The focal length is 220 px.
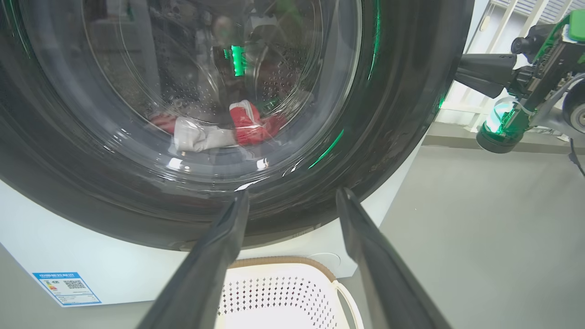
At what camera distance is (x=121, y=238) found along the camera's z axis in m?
0.279

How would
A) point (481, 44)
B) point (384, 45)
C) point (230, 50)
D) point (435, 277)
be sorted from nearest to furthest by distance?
point (384, 45) → point (230, 50) → point (435, 277) → point (481, 44)

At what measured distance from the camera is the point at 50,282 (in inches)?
13.77

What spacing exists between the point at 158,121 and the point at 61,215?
168 millimetres

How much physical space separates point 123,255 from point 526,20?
1994 millimetres

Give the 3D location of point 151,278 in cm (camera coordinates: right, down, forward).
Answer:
(-25.3, 18.1, 39.3)

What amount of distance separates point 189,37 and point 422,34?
0.908ft

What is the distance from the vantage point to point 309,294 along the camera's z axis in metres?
0.452

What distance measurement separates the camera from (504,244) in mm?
750

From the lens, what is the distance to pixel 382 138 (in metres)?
0.264

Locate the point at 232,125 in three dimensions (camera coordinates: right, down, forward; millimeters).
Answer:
(-99, -85, 364)

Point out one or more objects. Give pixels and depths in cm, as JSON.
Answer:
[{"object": "clothes", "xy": [246, 123], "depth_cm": 35.5}]

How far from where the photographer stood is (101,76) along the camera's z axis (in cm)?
27.2

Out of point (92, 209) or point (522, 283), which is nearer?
point (92, 209)

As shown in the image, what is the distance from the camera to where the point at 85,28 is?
9.41 inches

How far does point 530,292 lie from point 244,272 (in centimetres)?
80.7

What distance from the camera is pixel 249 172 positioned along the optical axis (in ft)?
1.069

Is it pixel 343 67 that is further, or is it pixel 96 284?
pixel 96 284
